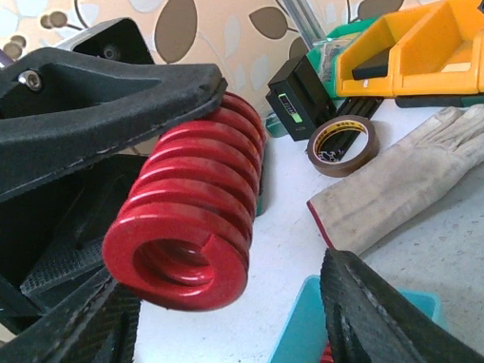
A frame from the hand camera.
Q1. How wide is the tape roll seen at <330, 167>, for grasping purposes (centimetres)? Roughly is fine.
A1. Just about 10 cm.

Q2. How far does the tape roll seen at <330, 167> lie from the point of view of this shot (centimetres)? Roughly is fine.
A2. I'd say 51 cm.

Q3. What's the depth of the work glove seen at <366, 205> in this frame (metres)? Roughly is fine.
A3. Around 0.42 m.

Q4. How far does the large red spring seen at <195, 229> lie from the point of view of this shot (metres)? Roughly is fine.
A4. It's roughly 0.07 m from the lens.

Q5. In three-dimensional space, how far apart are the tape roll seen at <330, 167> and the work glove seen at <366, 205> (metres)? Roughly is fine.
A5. The distance is about 0.10 m.

